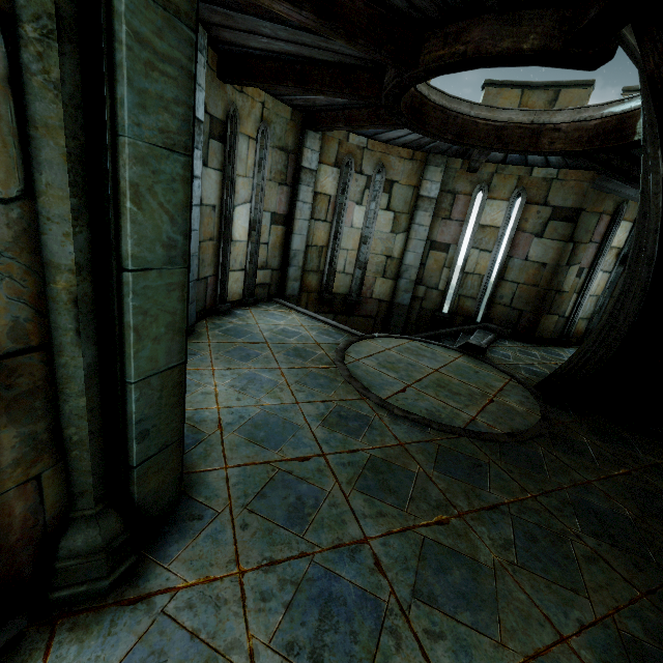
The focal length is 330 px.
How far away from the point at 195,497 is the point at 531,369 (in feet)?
22.1

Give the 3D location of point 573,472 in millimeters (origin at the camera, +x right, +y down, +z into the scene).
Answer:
(2743, 1604, 3760)

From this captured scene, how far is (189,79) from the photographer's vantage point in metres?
1.61

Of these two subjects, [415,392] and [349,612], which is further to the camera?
[415,392]

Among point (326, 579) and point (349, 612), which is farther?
point (326, 579)

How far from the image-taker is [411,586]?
7.36 ft

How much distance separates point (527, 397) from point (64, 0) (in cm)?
642

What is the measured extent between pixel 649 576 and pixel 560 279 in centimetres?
715

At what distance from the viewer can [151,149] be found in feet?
5.04

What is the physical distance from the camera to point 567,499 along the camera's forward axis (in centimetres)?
332

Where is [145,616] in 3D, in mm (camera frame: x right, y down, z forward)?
(-1029, 1579, 1834)

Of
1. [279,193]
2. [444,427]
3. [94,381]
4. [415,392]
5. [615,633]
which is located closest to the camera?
[94,381]

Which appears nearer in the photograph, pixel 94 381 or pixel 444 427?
pixel 94 381

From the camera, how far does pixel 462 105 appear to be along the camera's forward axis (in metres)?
5.78

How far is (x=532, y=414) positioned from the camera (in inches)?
194

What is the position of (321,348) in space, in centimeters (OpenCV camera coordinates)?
(-18, 31, 592)

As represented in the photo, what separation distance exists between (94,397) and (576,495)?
4.31 meters

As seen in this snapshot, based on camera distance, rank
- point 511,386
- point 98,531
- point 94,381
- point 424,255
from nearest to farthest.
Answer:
1. point 94,381
2. point 98,531
3. point 511,386
4. point 424,255

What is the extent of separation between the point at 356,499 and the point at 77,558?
76.0 inches

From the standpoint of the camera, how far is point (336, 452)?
3.39m

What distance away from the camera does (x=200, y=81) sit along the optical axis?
4.34 metres

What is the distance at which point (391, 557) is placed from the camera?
2412mm

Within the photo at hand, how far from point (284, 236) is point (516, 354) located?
6034 mm
